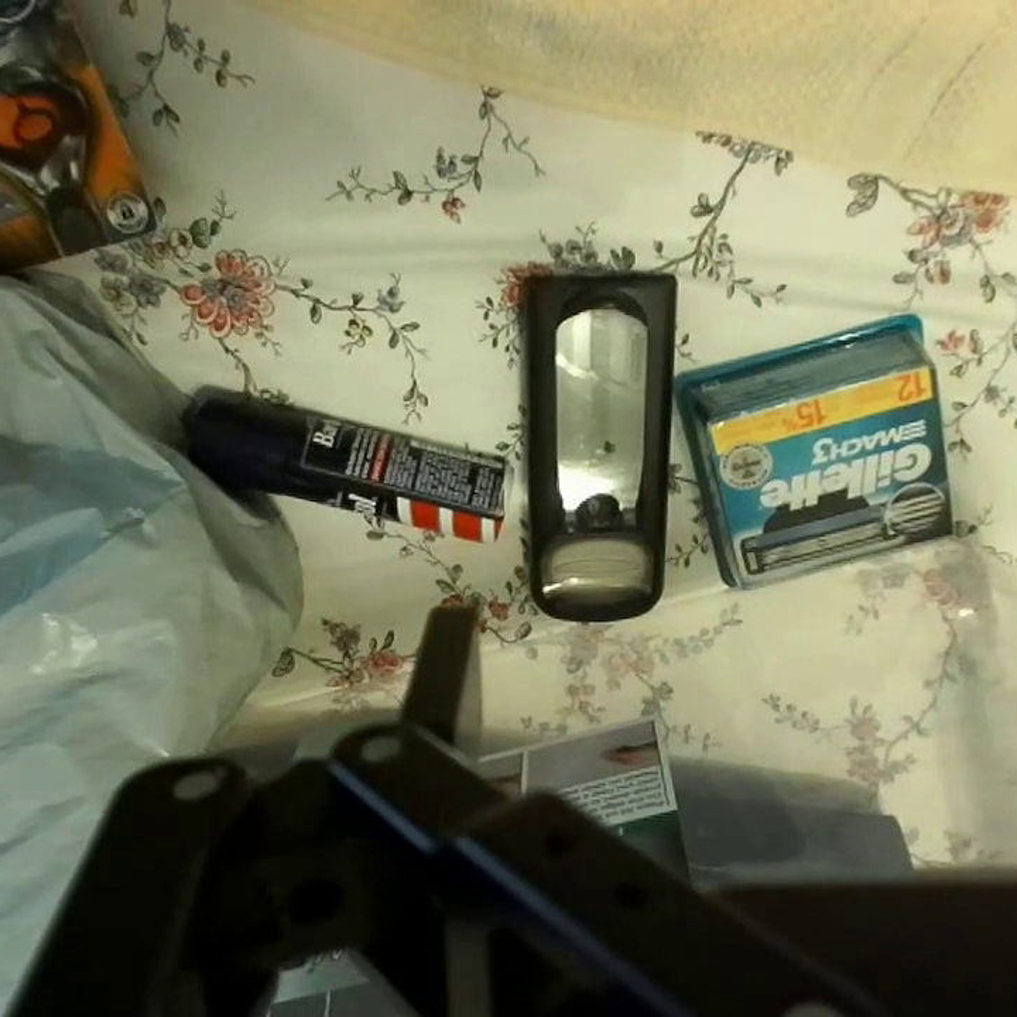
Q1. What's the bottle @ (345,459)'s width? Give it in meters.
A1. 0.036m.

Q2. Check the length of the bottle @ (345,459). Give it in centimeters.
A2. 13.0cm.

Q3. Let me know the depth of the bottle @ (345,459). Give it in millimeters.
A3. 415mm.

